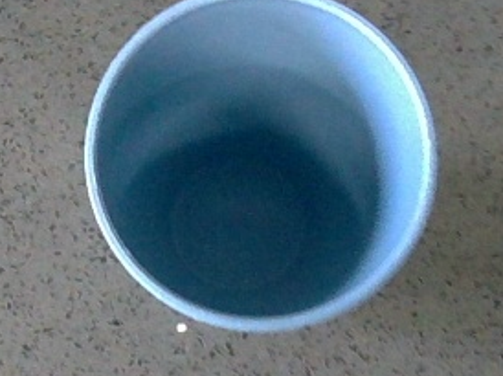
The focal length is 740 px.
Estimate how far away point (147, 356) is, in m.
0.262
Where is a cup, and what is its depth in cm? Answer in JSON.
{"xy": [212, 215], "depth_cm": 26.6}
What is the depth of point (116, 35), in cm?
27.7
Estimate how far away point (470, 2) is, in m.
0.279
